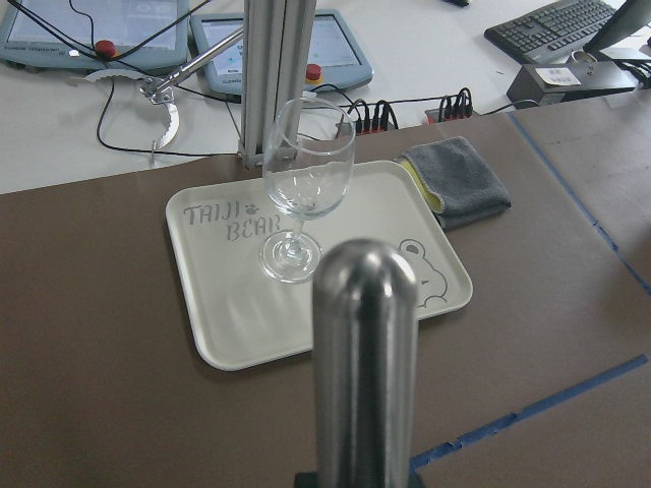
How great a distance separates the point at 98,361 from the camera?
43.1 centimetres

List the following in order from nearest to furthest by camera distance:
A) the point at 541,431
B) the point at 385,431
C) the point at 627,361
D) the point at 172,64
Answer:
the point at 385,431 < the point at 541,431 < the point at 627,361 < the point at 172,64

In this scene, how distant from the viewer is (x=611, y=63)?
38.02 inches

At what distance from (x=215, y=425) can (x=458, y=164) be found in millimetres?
441

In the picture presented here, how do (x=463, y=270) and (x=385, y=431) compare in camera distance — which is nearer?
(x=385, y=431)

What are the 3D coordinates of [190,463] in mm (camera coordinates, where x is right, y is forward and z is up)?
(-114, 398, -182)

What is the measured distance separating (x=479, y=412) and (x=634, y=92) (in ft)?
2.301

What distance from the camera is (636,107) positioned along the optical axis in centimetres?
81.5

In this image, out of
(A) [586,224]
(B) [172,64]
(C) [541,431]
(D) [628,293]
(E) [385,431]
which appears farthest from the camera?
(B) [172,64]

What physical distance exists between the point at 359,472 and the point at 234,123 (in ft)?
2.399

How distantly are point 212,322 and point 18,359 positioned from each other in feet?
0.558

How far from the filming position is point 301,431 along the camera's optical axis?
16.81 inches

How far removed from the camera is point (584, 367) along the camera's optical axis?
51.3cm

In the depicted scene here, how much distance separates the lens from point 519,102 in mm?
894

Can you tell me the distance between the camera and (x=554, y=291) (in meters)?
0.563

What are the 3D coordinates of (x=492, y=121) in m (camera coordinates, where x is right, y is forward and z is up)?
(0.254, 0.721, 0.191)

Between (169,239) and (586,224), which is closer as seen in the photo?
(169,239)

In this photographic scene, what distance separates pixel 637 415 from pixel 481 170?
0.334 m

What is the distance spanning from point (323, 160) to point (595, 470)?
39.4 centimetres

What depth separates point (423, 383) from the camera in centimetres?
47.2

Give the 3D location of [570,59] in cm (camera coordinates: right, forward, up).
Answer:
(49.9, 96.5, 38.4)

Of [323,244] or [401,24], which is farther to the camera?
[401,24]

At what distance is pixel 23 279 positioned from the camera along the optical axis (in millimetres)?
461
